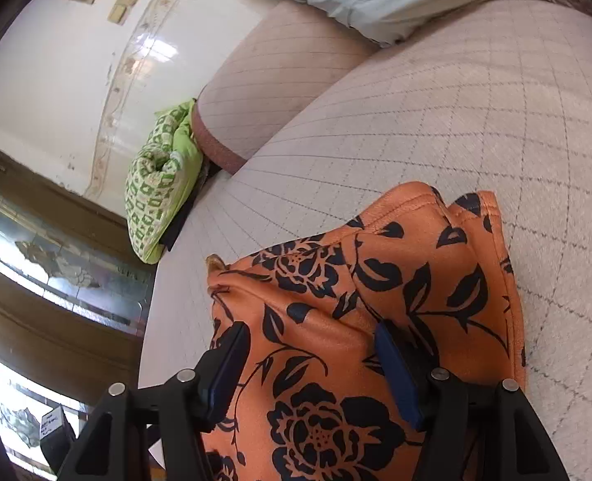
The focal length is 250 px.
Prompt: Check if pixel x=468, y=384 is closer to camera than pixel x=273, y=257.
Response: Yes

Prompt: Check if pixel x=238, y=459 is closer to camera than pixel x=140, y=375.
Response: Yes

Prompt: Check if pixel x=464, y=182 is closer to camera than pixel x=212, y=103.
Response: Yes

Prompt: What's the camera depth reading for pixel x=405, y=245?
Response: Roughly 10.4 cm

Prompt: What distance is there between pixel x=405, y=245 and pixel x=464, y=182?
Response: Roughly 9.1 cm

